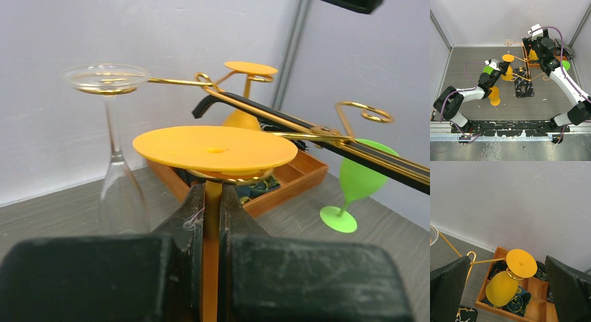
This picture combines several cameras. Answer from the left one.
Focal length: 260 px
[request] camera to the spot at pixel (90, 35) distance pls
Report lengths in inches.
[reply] about 17.0 inches
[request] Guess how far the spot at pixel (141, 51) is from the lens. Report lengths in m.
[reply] about 0.497 meters
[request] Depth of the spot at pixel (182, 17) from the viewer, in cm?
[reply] about 51.3 centimeters
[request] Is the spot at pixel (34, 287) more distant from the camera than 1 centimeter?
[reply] yes
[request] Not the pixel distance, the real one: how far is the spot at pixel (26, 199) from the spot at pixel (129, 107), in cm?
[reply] about 25.7 centimeters
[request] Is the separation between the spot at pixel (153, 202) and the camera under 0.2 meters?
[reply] no
